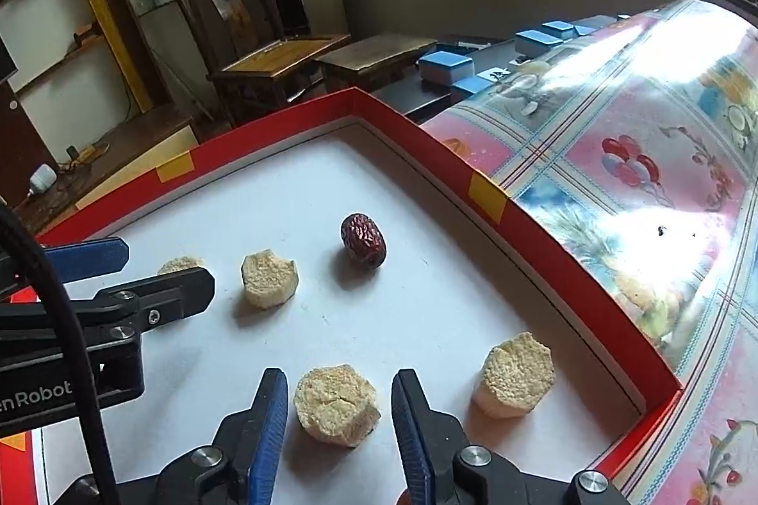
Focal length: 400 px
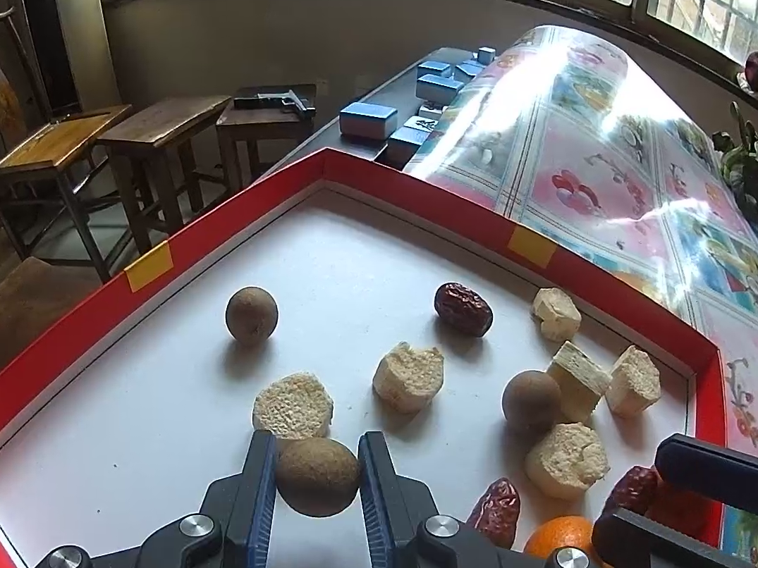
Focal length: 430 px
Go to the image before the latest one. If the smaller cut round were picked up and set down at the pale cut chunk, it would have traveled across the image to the right.
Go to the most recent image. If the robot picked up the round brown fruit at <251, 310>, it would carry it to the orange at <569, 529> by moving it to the right in the frame.
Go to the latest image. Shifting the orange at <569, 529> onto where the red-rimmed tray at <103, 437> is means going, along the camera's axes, 6.3 inches left, 0.8 inches up and 1.7 inches forward.
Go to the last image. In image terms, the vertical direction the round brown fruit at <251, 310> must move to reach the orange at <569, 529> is down.
